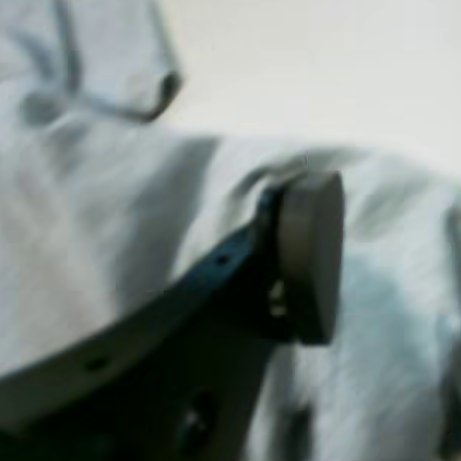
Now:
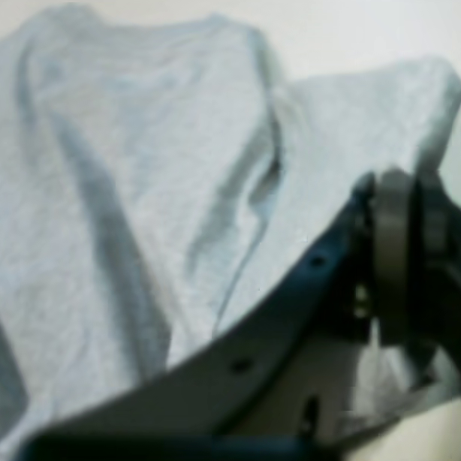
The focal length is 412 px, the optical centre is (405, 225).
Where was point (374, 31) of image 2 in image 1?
out of view
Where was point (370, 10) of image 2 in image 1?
out of view
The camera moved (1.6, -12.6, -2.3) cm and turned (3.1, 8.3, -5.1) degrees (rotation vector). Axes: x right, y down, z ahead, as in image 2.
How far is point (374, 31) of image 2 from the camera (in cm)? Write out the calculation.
Same point in image 1: out of view, so can't triangulate
Depth by eye ≈ 29.8 cm
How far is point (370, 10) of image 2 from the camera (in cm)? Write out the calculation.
Same point in image 1: out of view, so can't triangulate
Depth by eye ≈ 30.2 cm
